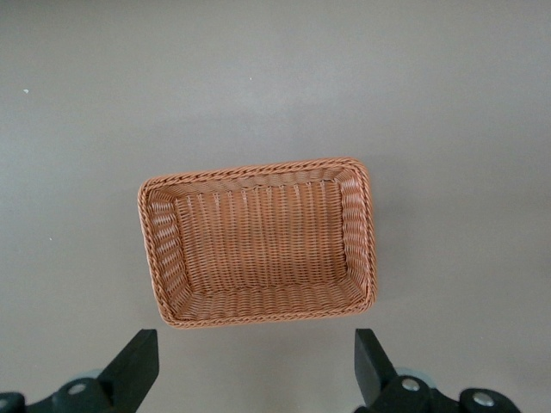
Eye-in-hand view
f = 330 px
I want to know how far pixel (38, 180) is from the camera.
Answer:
around 21.7 in
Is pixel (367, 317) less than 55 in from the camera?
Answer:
yes
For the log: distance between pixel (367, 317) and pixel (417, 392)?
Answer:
around 20.1 in
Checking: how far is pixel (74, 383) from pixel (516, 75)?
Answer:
around 25.5 in
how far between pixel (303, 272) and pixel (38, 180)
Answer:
around 18.5 in
